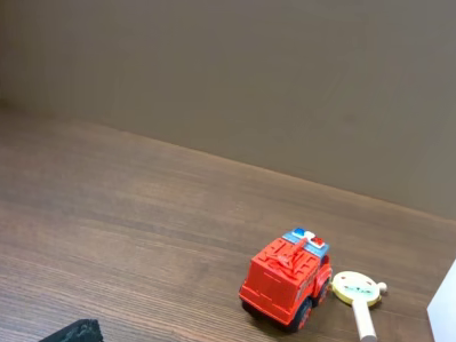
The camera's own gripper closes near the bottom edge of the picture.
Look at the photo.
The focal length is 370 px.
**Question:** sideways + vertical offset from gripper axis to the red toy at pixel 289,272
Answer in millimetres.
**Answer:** Right 6 millimetres, then down 106 millimetres.

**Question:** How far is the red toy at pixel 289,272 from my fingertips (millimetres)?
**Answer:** 204 millimetres.

